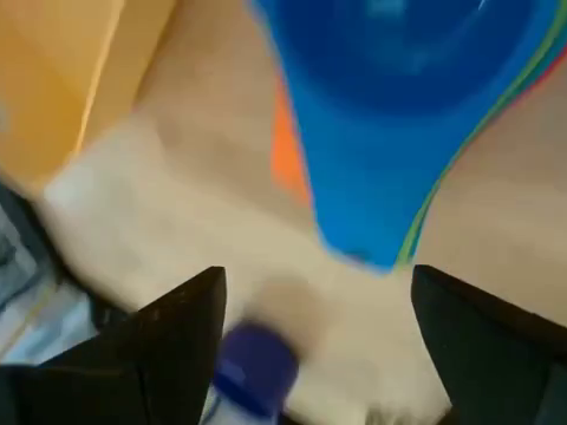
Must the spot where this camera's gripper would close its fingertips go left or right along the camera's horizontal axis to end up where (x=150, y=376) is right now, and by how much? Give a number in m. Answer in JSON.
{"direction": "left", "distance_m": 0.032}

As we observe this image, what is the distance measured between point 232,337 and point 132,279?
0.599ft

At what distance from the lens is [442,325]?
0.089 meters

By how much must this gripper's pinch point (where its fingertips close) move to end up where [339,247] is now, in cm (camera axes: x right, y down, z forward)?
(0.8, -0.7, 3.3)

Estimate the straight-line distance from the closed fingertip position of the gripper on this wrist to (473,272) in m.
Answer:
0.107

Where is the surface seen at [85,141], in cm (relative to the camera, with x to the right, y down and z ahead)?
(-10.8, -3.9, 21.1)

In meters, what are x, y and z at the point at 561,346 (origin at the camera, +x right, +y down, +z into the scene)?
(0.044, 0.021, 0.059)

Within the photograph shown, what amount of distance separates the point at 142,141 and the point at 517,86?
242mm

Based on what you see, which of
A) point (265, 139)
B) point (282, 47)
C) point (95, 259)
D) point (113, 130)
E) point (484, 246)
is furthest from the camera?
point (95, 259)

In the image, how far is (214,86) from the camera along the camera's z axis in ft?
0.668

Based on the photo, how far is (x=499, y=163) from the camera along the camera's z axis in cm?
14.5

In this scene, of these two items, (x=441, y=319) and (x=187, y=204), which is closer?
(x=441, y=319)

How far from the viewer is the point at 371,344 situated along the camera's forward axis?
0.870 ft

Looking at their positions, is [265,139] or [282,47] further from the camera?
[265,139]

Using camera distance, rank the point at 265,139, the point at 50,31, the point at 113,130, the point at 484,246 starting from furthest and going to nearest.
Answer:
the point at 113,130 → the point at 50,31 → the point at 265,139 → the point at 484,246

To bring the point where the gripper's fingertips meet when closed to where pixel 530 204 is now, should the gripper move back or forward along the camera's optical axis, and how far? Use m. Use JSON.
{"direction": "forward", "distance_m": 0.038}

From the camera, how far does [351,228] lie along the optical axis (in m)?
0.131

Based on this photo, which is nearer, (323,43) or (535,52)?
(535,52)

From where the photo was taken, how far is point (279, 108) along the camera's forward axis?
7.41 inches

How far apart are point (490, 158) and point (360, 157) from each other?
7.1cm

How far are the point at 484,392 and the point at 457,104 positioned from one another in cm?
6.1

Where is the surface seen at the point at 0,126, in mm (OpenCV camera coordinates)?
(-174, -53, 238)

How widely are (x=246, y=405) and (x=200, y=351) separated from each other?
0.319 metres

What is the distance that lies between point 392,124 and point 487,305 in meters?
0.047

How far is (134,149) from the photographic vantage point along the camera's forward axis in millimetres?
283

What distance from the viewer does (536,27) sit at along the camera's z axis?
7.3 cm

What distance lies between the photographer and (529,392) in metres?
0.062
